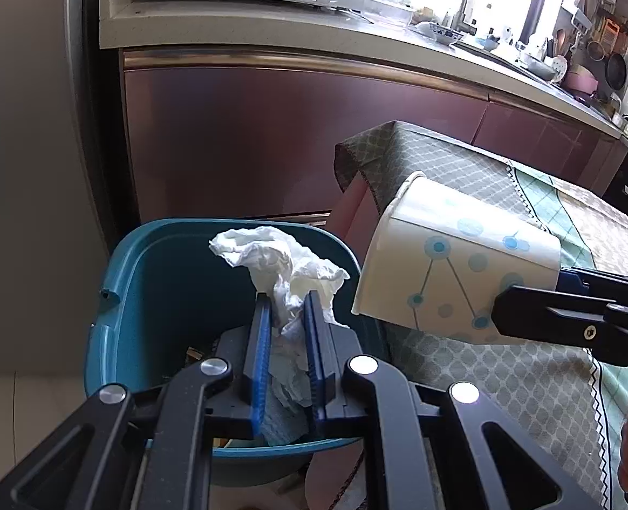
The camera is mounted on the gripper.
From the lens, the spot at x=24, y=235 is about 34.3 cm away.
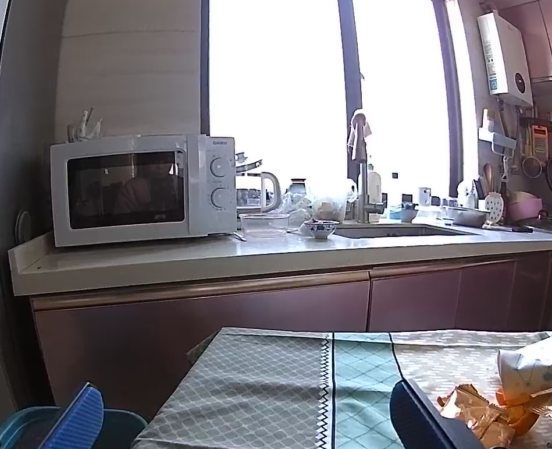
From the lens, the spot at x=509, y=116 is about 178.8 cm away.
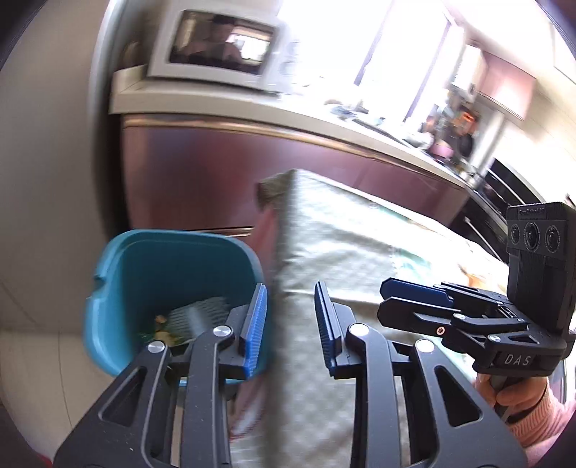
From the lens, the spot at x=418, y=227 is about 41.0 cm away.
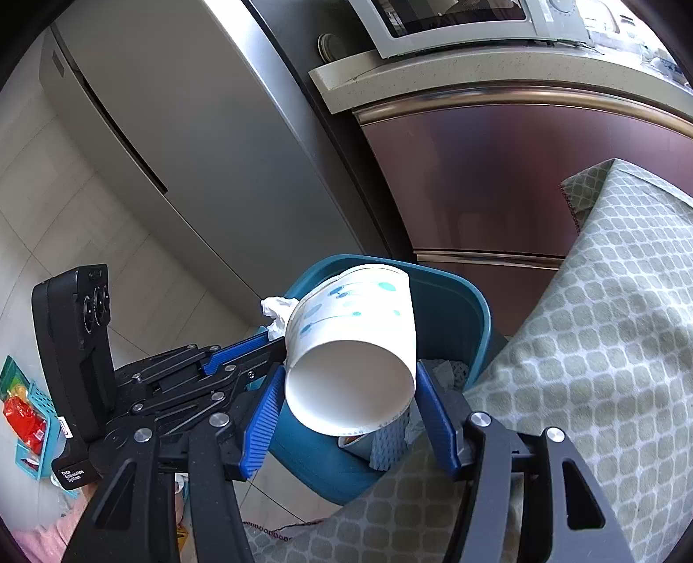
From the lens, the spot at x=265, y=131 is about 34.8 cm away.
